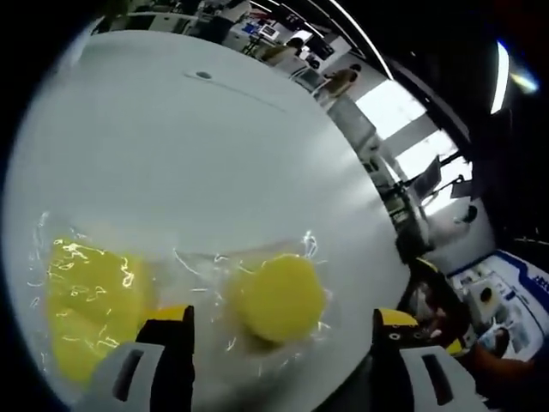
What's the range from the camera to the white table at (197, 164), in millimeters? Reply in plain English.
Approximately 178 mm.
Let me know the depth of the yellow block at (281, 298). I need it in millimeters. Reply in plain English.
Around 130 mm.
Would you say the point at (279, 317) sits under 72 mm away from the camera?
No
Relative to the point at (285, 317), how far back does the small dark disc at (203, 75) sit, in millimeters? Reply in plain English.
About 138 mm further away.
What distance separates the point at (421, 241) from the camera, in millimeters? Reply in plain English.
The camera is 552 mm from the point at (421, 241).
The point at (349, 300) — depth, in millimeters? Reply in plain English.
247 mm.
